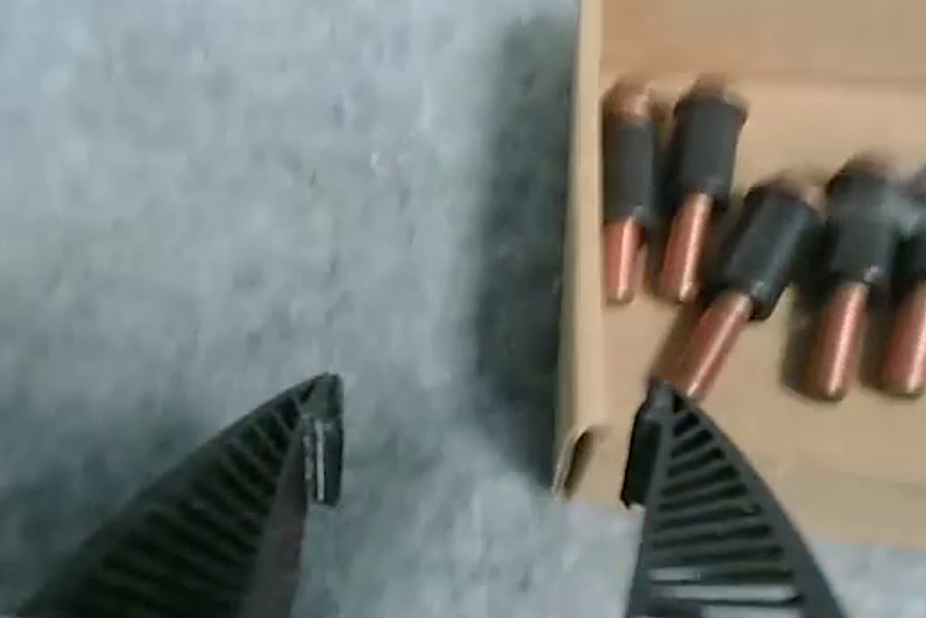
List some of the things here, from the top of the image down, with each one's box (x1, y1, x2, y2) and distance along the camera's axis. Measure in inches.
1. black and copper cylinder: [657, 78, 748, 303]; 8.7 in
2. black and copper cylinder: [602, 80, 659, 305]; 8.8 in
3. black and copper cylinder: [800, 157, 901, 401]; 7.9 in
4. black and copper cylinder: [664, 175, 824, 401]; 8.0 in

